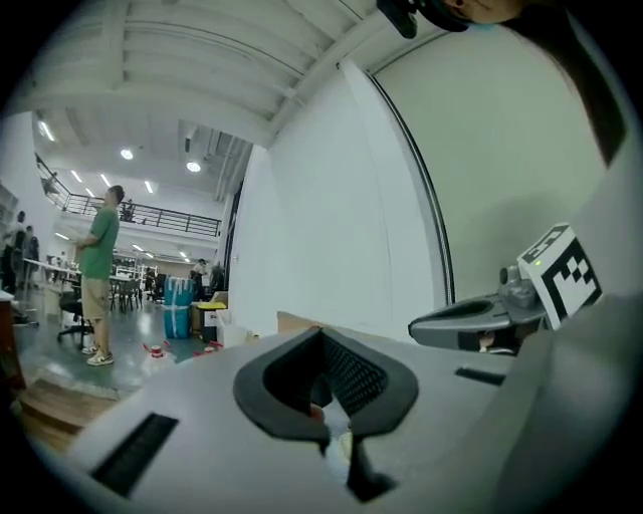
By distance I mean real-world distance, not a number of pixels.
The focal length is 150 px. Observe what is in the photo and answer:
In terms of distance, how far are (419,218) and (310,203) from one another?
491 millimetres

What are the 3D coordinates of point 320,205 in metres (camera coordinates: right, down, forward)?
(0.003, -0.209, 0.621)

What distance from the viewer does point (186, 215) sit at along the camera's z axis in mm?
4627

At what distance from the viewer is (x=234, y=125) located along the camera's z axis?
1.19 metres

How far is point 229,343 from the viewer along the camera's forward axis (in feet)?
3.34

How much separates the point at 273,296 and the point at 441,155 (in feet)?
3.51

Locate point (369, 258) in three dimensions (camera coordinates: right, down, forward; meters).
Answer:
(0.135, 0.011, 0.406)

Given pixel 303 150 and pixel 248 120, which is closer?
pixel 303 150

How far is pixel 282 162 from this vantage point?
1090 millimetres

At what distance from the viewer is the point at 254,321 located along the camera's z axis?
1.06 m

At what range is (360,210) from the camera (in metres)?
0.45

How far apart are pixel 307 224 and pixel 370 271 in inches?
15.16

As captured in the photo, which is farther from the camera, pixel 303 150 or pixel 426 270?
pixel 303 150

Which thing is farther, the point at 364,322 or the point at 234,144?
the point at 234,144

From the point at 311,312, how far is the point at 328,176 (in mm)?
574

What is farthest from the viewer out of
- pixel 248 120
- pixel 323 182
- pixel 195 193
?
pixel 195 193

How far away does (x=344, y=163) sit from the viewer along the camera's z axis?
21.48 inches

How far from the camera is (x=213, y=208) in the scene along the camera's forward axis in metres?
5.38

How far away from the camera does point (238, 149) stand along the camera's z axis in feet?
12.18

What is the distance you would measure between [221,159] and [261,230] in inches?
193.19

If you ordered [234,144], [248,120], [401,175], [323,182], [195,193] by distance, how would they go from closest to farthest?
1. [401,175]
2. [323,182]
3. [248,120]
4. [234,144]
5. [195,193]

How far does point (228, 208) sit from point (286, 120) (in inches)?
207.62

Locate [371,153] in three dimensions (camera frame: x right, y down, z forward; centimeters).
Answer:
(16.9, -33.8, 43.3)
